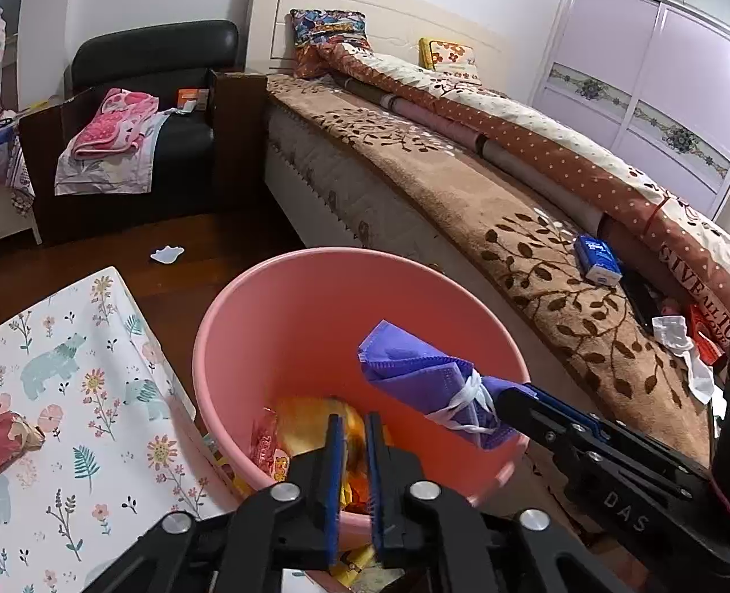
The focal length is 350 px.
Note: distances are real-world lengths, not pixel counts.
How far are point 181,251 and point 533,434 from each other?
1.171 metres

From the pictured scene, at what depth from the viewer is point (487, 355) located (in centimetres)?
26.7

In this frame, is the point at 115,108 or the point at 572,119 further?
the point at 572,119

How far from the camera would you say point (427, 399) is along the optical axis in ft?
0.576

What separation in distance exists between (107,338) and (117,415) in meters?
0.065

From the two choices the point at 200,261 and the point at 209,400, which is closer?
the point at 209,400

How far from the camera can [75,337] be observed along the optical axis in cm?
20.5

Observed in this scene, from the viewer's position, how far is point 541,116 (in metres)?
0.596

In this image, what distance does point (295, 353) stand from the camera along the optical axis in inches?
12.81

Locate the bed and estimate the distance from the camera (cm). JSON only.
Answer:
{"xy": [474, 200], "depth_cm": 51.6}

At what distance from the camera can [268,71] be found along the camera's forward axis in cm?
145.6

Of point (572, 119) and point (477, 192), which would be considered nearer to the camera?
point (477, 192)

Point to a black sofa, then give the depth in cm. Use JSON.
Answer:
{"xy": [160, 92], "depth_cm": 113.1}

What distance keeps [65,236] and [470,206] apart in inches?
53.85

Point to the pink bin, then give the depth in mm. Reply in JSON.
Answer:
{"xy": [223, 342], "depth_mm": 216}

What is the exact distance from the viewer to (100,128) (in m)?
0.825

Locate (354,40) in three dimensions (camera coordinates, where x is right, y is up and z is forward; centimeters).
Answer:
(-4.3, 126.7, 139.2)

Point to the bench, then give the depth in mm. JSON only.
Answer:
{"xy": [73, 406], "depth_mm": 169}

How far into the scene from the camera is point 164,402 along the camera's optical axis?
189 mm

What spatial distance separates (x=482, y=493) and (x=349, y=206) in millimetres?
675

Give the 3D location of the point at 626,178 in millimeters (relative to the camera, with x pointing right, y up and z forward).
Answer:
(422, 206, 434)
